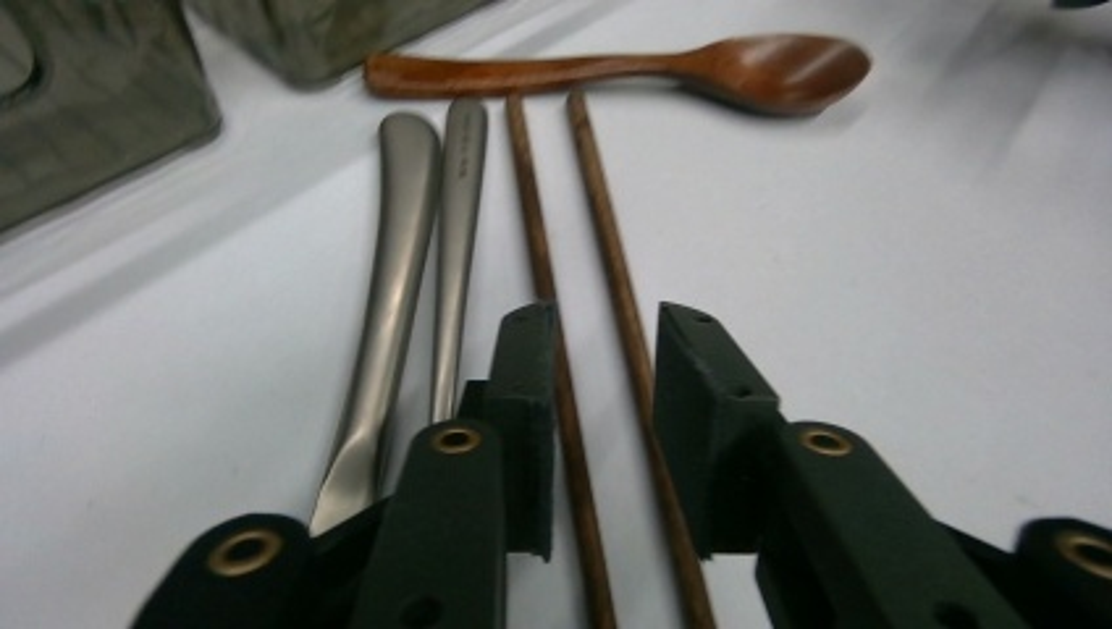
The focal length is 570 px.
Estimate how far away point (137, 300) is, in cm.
13.6
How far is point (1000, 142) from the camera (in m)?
0.229
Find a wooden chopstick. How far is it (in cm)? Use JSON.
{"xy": [607, 237], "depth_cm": 16.6}
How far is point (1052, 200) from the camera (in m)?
0.214
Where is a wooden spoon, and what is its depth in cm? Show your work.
Pixel: (782, 74)
Edge pixels: (365, 74), (864, 74)
Size in the image = 864 - 365 = 499 px
Physical size: about 17.6 cm
Depth = focal length * physical size / size in the image = 570 * 17.6 / 499 = 20.1 cm
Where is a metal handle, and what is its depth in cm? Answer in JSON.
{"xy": [407, 137], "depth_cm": 17.0}
